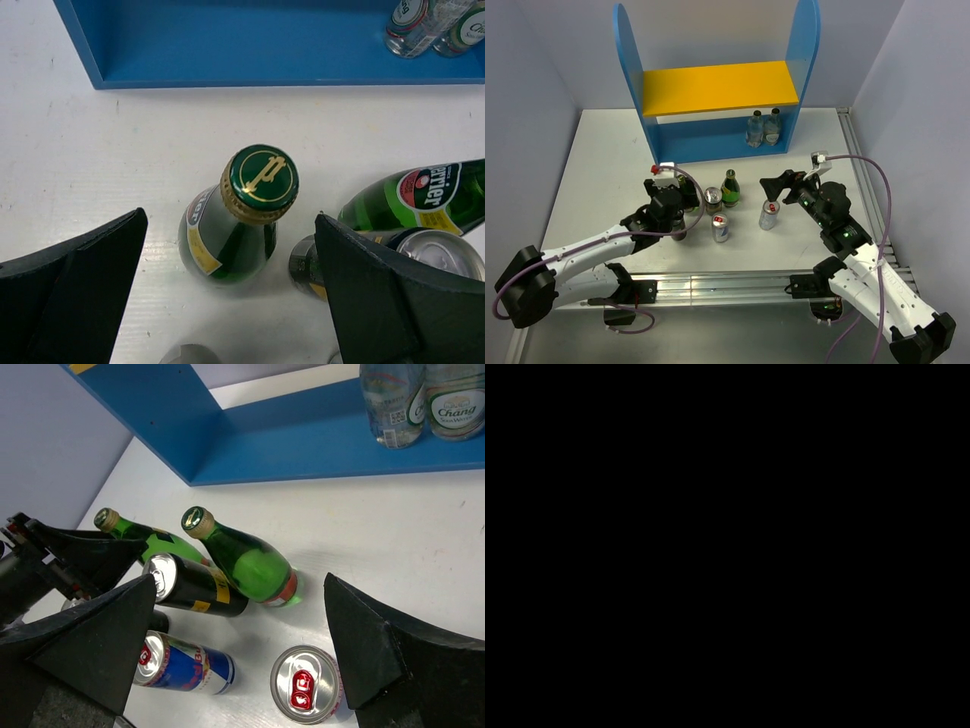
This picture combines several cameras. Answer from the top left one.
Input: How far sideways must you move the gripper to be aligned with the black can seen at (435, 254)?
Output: right 10.1 cm
